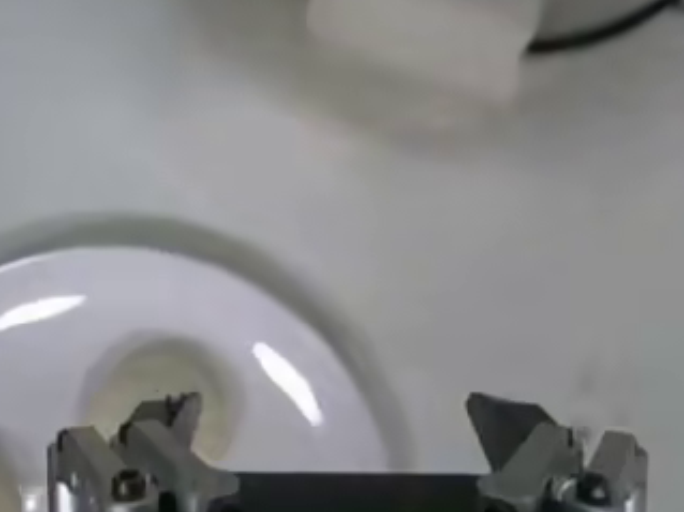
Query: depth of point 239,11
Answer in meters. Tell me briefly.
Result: Somewhere near 0.444 m.
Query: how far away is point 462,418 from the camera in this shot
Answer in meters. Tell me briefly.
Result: 0.433 m or so.
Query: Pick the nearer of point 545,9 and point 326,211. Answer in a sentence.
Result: That would be point 545,9.
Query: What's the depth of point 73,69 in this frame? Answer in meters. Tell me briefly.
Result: About 0.416 m from the camera.
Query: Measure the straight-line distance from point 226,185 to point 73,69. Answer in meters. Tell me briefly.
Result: 0.117 m
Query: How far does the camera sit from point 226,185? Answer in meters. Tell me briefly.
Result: 0.424 m or so.
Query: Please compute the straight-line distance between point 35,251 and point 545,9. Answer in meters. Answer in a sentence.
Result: They're about 0.297 m apart.
